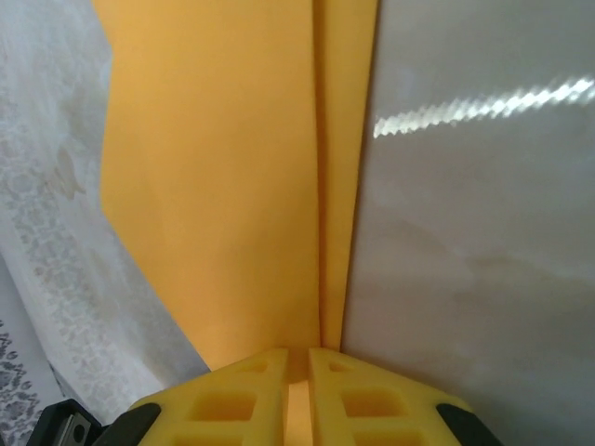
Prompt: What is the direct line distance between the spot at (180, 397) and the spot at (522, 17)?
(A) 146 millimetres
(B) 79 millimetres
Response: B

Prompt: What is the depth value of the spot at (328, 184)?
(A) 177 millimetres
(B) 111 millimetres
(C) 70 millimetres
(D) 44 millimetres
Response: C

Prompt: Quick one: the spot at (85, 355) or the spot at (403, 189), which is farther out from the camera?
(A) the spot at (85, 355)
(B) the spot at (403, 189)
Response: A

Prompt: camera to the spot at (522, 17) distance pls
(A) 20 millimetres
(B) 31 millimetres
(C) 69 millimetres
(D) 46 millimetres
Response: D

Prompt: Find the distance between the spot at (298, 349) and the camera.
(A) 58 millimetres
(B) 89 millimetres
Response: B

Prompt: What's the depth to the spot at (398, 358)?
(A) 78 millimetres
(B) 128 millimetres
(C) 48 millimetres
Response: A

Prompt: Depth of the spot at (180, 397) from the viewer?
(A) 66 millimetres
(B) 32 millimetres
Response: A

